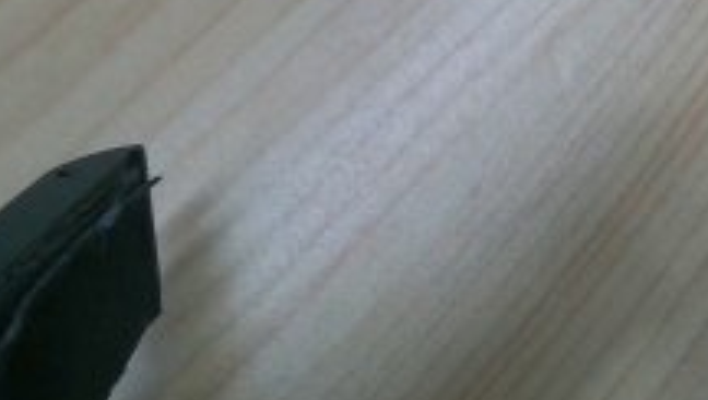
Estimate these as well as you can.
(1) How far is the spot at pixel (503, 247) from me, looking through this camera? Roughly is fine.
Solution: 11 cm.
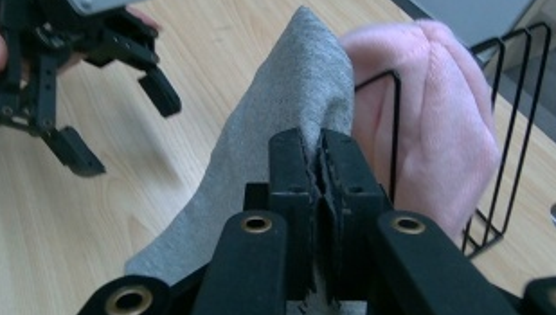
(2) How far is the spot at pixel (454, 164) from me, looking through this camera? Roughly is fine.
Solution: 22 cm.
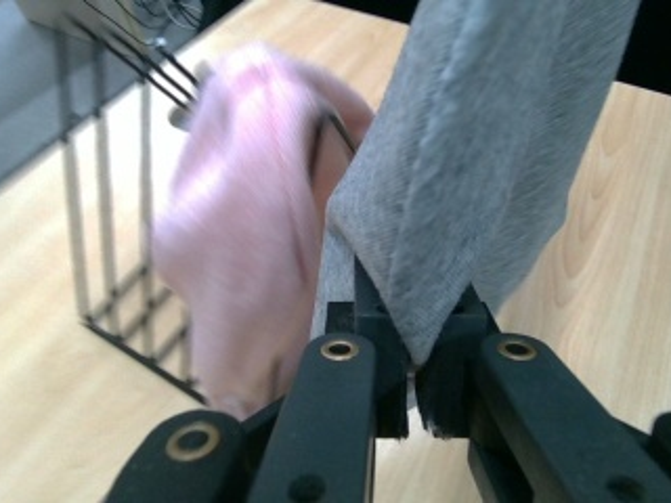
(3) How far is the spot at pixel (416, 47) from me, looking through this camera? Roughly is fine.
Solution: 8 cm.
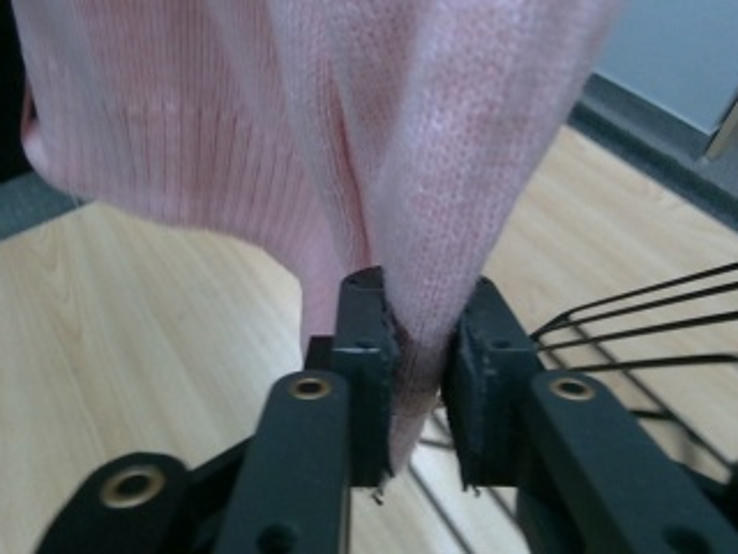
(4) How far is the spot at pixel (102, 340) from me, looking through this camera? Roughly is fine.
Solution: 37 cm.
